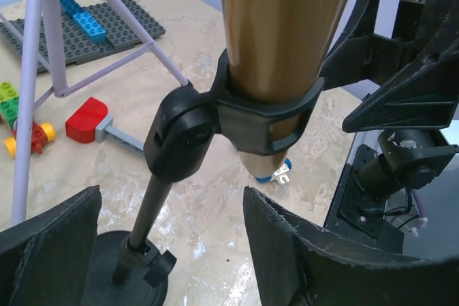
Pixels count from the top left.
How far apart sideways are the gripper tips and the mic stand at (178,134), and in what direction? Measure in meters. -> Right 0.005 meters.
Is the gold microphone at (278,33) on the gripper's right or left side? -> Right.
